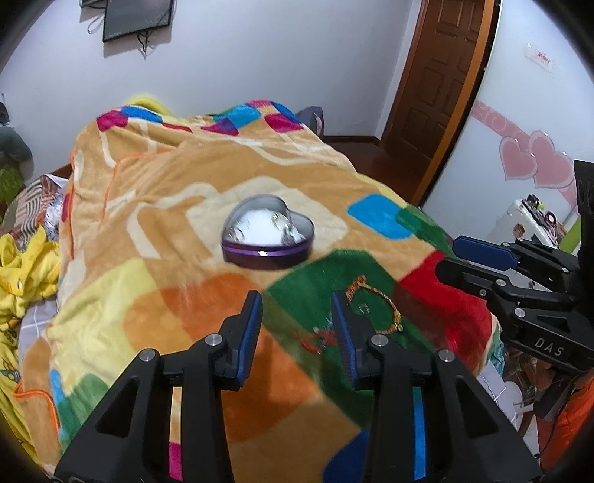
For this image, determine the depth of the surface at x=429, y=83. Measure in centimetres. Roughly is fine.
I'd say 133 centimetres.

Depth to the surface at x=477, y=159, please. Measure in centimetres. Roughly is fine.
It's about 82 centimetres away.

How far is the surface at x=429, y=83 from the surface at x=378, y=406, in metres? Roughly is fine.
They're about 2.14 metres apart.

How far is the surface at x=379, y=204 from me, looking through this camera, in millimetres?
352 millimetres or so.

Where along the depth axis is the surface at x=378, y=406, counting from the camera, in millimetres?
Its depth is about 47 millimetres.

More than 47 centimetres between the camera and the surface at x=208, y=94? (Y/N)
Y.

